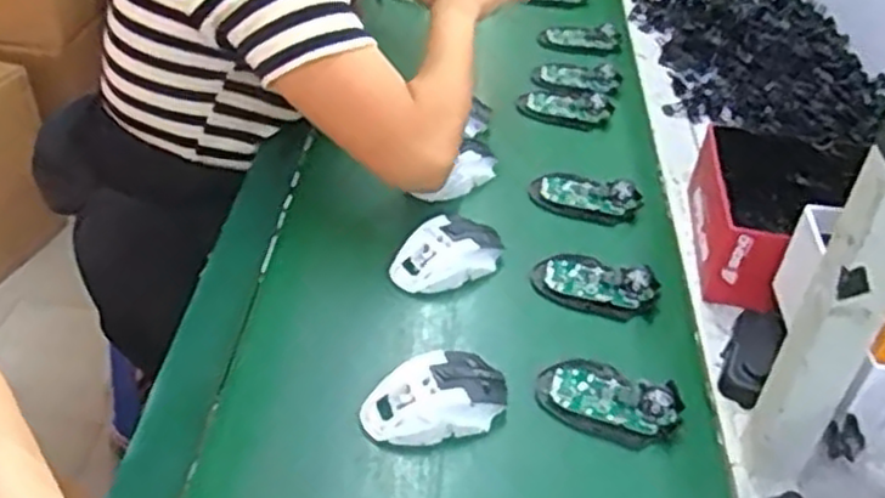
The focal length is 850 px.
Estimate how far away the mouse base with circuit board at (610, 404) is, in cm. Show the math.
Edges: (535, 384), (681, 421)
Actual span ≈ 12.4 cm
Span in pixels = √((681 - 535)² + (421 - 384)²) = 151 px
Distance = focal length × actual span / span in pixels = 850 × 12.4 / 151 = 69.8 cm
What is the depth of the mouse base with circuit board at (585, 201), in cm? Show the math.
Edges: (528, 192), (643, 204)
Actual span ≈ 12.3 cm
Span in pixels = √((643 - 528)² + (204 - 192)²) = 116 px
Distance = focal length × actual span / span in pixels = 850 × 12.3 / 116 = 90.1 cm
